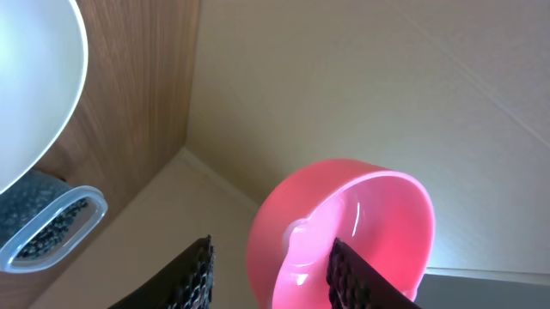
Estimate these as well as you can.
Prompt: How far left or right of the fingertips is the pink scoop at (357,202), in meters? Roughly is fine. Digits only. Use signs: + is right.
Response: +0.04

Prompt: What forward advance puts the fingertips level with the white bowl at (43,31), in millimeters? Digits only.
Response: 80

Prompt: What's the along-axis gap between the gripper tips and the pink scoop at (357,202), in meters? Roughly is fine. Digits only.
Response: 0.03

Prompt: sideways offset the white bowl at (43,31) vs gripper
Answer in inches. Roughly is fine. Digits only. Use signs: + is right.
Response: -5

